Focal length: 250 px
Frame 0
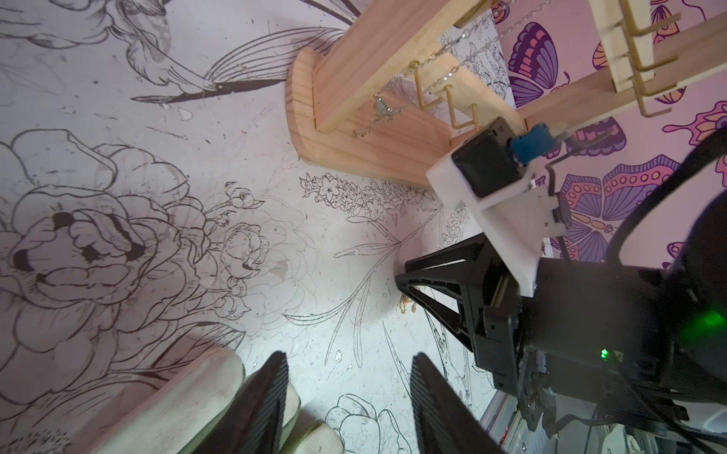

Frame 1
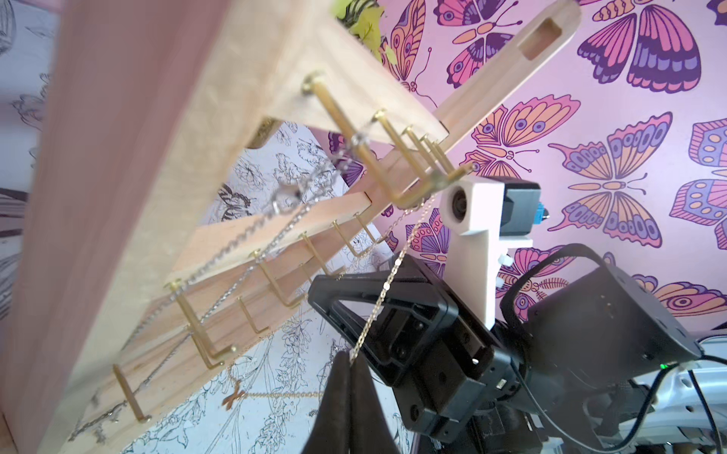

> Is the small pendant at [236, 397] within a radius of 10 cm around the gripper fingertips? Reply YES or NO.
NO.
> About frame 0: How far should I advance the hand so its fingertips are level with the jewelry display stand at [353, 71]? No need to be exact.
The axial distance from the jaws to the jewelry display stand at [353, 71] is 13 cm.
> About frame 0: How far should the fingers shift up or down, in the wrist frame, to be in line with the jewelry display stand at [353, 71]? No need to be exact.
In the gripper's frame, the jewelry display stand at [353, 71] sits relative to its pointing line, up or down, at 10 cm up.
